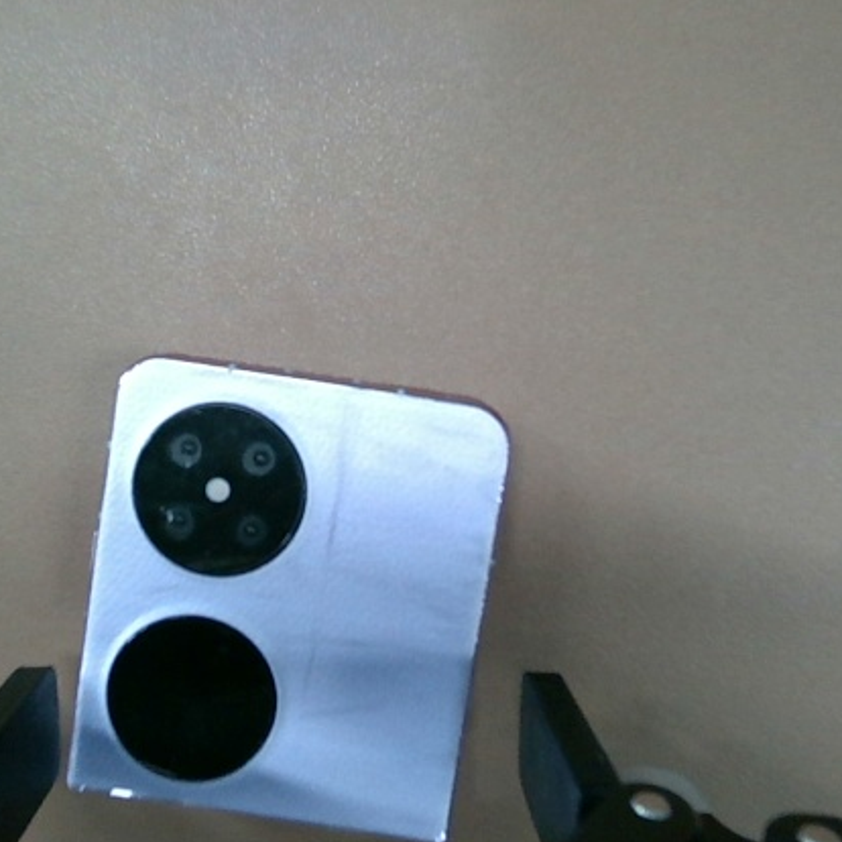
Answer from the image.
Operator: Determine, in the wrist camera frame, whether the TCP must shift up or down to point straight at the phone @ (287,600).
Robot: Up.
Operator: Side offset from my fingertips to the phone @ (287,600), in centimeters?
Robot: Left: 0.1 cm.
